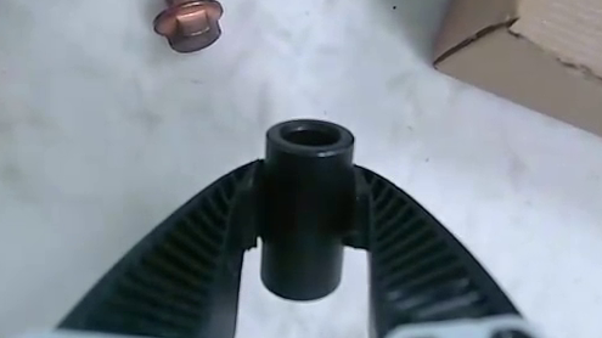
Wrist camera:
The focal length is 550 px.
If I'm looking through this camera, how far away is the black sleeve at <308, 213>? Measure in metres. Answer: roughly 0.119 m
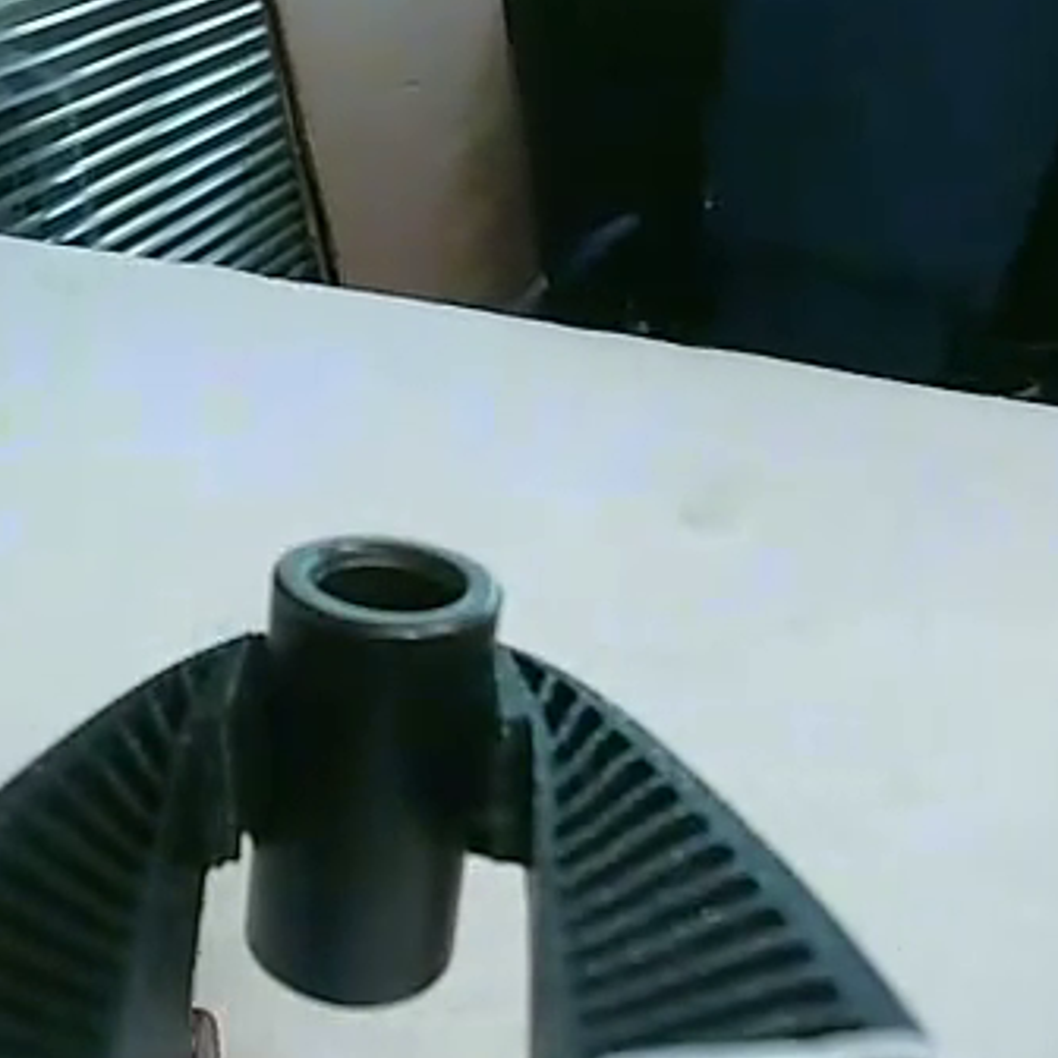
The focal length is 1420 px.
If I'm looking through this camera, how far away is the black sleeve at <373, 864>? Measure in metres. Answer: roughly 0.122 m
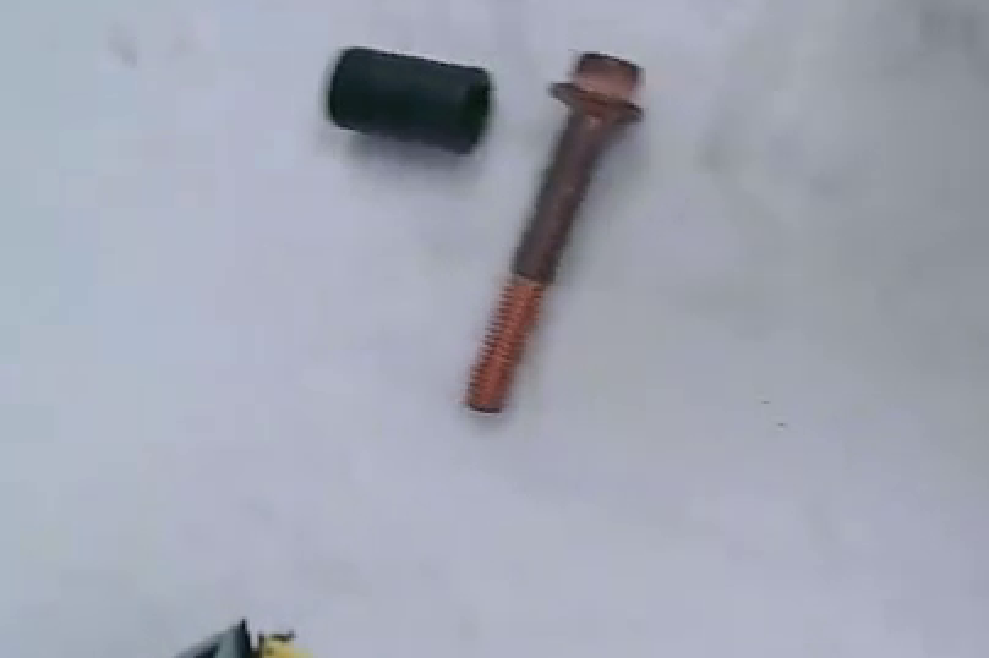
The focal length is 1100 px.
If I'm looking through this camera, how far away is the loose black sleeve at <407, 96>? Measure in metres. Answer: roughly 0.242 m
